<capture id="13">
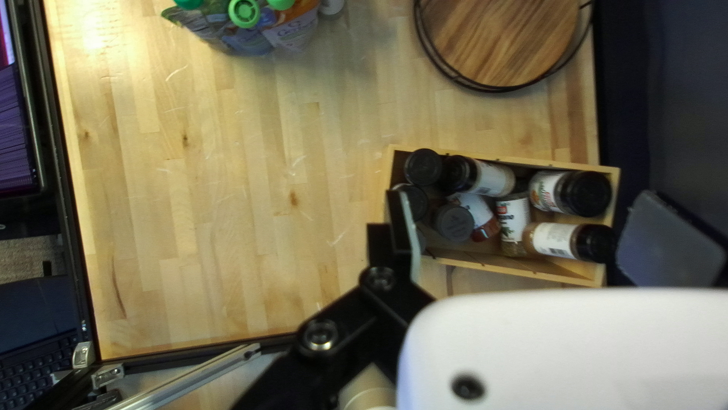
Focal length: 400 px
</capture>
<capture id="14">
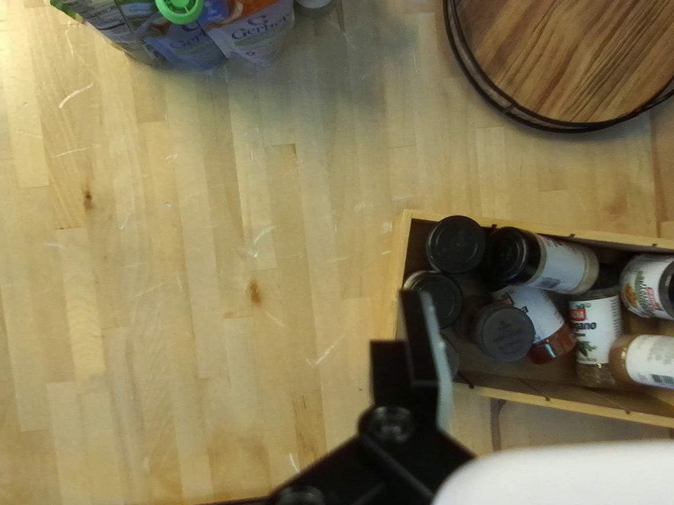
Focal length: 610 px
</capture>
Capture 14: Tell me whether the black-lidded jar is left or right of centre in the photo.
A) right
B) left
A
